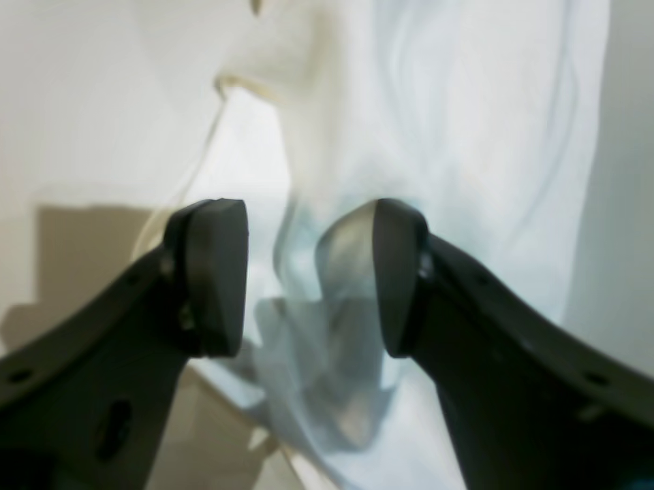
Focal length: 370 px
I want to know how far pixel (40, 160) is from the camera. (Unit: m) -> 0.123
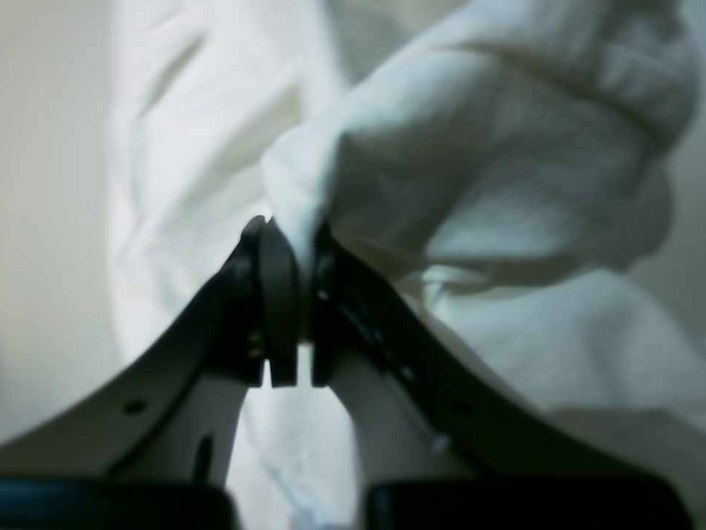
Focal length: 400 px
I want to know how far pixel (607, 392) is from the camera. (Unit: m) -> 0.154
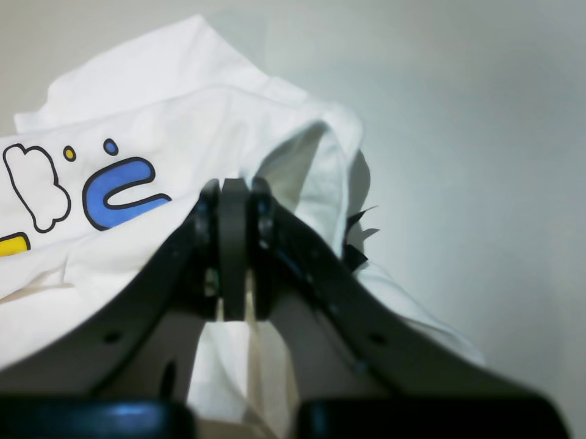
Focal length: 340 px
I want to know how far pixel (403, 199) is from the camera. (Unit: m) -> 0.189
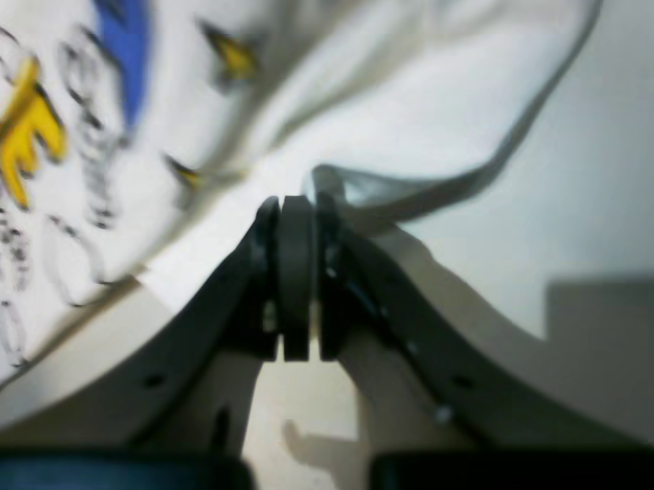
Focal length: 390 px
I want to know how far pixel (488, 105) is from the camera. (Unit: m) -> 0.110
